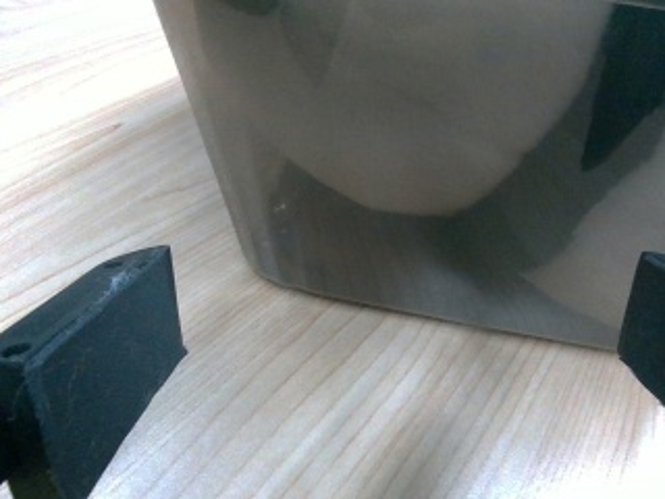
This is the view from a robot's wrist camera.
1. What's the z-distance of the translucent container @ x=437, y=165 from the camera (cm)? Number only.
10
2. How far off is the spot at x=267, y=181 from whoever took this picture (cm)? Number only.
14
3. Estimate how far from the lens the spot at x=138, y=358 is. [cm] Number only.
8
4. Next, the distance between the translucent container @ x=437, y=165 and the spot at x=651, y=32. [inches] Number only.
2
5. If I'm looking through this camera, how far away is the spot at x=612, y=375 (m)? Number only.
0.15
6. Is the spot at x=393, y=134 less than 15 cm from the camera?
Yes.
